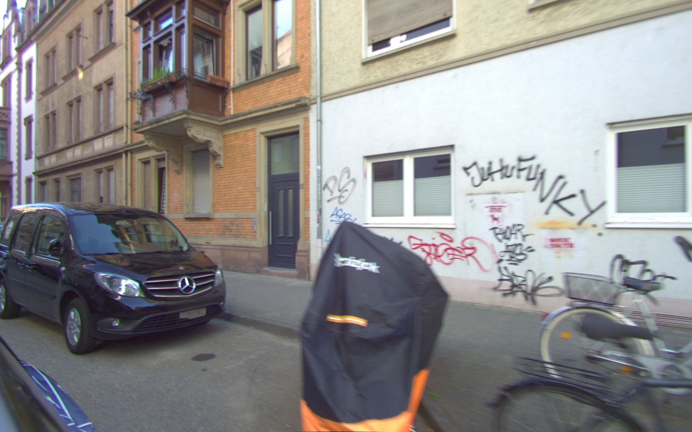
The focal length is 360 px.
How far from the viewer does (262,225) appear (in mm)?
8889

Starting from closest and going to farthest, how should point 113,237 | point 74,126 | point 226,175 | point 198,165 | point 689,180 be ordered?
1. point 689,180
2. point 113,237
3. point 226,175
4. point 198,165
5. point 74,126

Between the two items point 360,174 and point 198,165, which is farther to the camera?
point 198,165

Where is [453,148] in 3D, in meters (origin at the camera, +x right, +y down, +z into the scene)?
(1.94, -1.11, 6.18)

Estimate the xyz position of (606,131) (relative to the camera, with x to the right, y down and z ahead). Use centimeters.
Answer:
(358, -109, 484)

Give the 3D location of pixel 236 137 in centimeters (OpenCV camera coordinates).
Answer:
(-275, -198, 946)

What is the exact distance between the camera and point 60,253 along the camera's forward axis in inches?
172

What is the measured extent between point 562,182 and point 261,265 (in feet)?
21.3

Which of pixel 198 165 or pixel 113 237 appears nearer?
pixel 113 237

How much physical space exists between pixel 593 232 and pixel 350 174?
415 centimetres

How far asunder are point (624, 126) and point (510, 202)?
1.69 meters

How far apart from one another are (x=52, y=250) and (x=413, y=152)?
5544 mm

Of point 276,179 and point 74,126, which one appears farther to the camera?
point 74,126

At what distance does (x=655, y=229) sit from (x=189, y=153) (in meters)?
10.9

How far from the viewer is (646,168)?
4.76 metres

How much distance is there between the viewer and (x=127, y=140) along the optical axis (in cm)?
1302

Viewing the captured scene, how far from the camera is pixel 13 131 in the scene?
72.8 feet

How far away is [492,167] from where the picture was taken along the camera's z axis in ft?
18.5

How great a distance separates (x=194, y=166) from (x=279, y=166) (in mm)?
3166

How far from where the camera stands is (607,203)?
190 inches

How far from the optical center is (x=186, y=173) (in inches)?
429

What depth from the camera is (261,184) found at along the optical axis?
8900 millimetres

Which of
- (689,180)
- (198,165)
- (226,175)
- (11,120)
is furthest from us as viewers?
(11,120)
